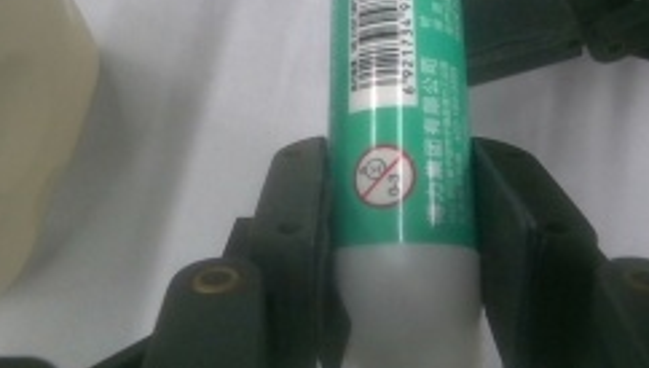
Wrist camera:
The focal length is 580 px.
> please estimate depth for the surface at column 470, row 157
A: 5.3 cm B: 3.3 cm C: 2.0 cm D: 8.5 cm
D: 8.5 cm
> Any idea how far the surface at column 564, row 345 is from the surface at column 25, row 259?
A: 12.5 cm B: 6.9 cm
A: 12.5 cm
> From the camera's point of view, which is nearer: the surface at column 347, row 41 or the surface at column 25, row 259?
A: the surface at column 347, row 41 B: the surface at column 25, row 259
A: the surface at column 347, row 41
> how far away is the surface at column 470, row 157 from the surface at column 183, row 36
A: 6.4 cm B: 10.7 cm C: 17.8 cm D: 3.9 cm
B: 10.7 cm
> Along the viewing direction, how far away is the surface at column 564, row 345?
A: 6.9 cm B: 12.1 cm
A: 6.9 cm
